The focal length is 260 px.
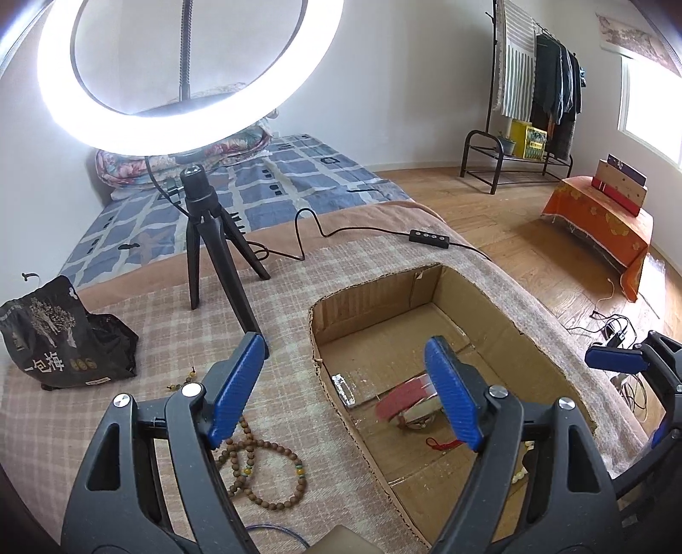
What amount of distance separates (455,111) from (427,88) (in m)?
0.33

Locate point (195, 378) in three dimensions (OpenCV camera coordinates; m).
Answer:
(-0.157, 0.118, 0.232)

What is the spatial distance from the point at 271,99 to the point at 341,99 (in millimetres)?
1452

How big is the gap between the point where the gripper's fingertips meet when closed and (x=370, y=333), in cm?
15.4

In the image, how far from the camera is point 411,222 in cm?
48.1

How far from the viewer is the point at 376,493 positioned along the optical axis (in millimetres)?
152

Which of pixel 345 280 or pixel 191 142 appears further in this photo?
pixel 345 280

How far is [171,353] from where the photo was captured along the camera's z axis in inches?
9.99

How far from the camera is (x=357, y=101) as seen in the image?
137.3 centimetres

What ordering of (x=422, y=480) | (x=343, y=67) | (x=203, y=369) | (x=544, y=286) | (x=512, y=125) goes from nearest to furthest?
(x=422, y=480), (x=203, y=369), (x=544, y=286), (x=343, y=67), (x=512, y=125)

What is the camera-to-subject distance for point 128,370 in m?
0.21

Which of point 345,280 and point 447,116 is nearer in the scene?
point 345,280

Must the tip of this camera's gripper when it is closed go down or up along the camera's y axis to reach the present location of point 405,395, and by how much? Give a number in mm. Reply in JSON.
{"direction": "down", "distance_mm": 62}

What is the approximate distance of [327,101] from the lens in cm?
131.5

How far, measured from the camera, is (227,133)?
0.581ft

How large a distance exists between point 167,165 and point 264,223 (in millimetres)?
629

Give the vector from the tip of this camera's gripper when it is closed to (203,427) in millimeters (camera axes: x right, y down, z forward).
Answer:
(-40, 11, -72)

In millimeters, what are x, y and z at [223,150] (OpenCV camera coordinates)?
(-445, -446, 847)

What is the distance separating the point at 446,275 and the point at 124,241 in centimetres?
68.4

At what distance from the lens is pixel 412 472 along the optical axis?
0.528 feet

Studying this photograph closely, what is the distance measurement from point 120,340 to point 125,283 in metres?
0.18

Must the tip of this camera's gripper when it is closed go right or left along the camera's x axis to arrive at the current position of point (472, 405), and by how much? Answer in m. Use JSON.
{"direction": "right", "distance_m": 0.041}

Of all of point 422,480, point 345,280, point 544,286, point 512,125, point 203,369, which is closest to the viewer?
point 422,480

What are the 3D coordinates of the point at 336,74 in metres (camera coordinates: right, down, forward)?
(-0.027, -1.130, 1.225)

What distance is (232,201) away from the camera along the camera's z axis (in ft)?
2.04

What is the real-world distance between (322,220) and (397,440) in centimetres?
38.9
